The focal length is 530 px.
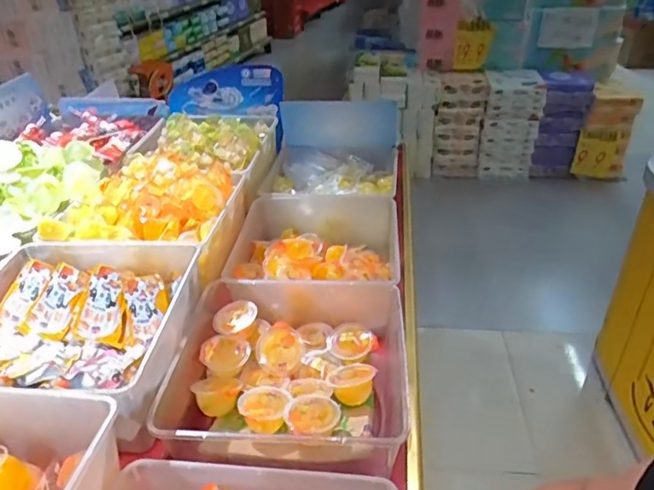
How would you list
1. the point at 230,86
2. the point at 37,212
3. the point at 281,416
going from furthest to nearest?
1. the point at 230,86
2. the point at 37,212
3. the point at 281,416

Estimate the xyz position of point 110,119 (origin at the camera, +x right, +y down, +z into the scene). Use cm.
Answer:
(-54.4, -31.7, 133.4)

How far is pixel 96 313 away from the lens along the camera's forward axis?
73.6 cm

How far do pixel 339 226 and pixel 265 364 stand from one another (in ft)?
1.34

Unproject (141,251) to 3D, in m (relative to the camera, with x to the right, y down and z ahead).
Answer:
(-0.293, 0.010, 0.838)

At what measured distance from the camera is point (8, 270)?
0.77 meters

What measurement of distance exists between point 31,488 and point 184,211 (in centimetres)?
52.0

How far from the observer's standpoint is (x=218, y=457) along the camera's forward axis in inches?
25.54

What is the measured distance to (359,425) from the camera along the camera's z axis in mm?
688

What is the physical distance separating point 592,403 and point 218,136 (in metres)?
1.46

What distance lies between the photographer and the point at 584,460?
161.4 centimetres

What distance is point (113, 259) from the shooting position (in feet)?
2.79

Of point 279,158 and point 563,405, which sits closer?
point 279,158

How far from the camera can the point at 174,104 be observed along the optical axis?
143.3 centimetres

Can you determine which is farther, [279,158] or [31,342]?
[279,158]

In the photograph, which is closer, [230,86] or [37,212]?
[37,212]

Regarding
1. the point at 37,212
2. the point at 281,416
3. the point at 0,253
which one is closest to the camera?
the point at 281,416

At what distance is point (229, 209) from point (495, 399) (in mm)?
1202

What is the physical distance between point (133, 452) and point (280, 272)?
38.0 cm

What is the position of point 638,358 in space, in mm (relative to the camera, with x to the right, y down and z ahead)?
(910, 333, 1551)

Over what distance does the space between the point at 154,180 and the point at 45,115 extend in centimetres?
52.1

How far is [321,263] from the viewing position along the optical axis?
100.9 cm

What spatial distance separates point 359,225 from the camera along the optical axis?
110.1cm
